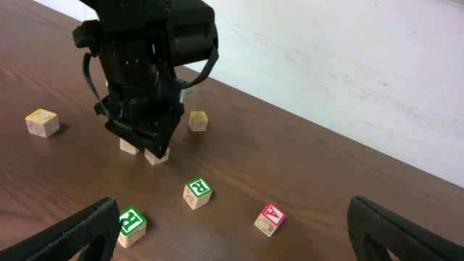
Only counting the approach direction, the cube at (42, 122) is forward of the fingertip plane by 25.5 centimeters.
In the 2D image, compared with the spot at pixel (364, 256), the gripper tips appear higher.
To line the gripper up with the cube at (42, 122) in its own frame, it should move 29.0 centimeters to the left and 6.8 centimeters down.
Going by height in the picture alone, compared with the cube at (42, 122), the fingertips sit lower.
